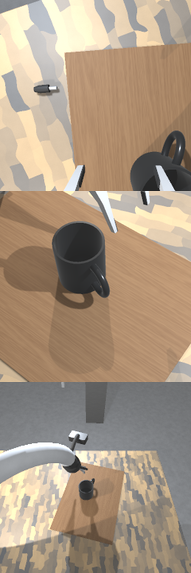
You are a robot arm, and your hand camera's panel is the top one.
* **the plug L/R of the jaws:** Left.
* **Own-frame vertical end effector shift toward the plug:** Up.
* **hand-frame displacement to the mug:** 3 inches right / 3 inches down / 3 inches forward.
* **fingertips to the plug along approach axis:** 5 inches.
